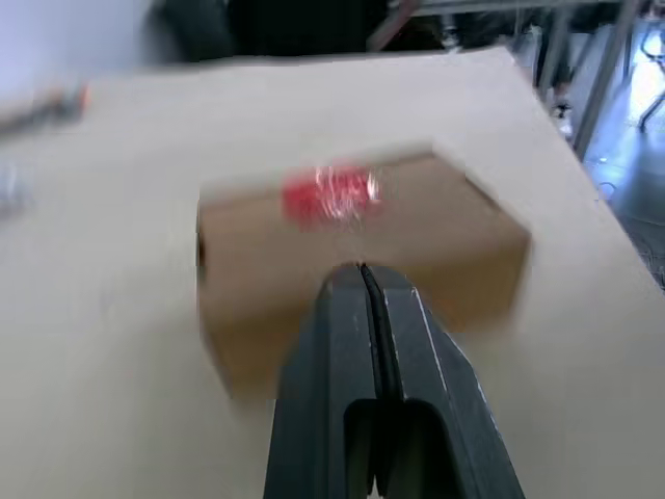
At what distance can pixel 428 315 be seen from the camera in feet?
0.228

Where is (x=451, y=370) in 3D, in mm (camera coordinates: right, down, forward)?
(18, 18, 61)

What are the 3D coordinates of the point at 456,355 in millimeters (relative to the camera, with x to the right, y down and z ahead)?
(20, 16, 64)

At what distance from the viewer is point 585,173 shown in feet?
1.110

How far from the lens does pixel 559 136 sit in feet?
1.299

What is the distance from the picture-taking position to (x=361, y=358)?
0.060m

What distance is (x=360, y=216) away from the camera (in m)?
0.200

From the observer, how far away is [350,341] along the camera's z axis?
62 millimetres

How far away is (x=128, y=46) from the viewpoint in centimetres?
85.1

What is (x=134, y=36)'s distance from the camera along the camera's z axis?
861 mm

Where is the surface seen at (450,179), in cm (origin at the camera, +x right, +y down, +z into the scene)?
(6.4, -3.9, 22.0)

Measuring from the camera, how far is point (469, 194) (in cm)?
20.6
